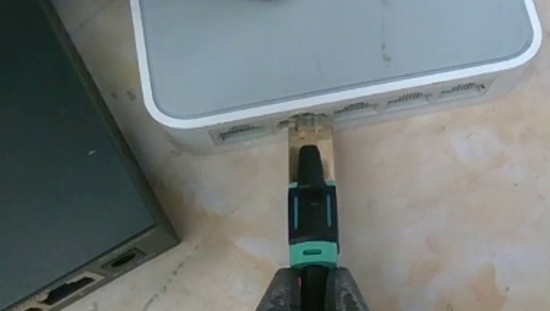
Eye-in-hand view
The z-distance from the camera to the spot at (439, 83) is 15.8 centimeters.
The spot at (259, 177) lies at a distance from the spot at (537, 232) of about 7.8 centimeters.
The distance from the camera to the spot at (74, 25) is 19.5 centimeters.
Judging by eye, the spot at (537, 232) is 16.4 centimeters from the camera.
Relative to the camera, the spot at (10, 172) sits at a depth of 15.5 centimeters.
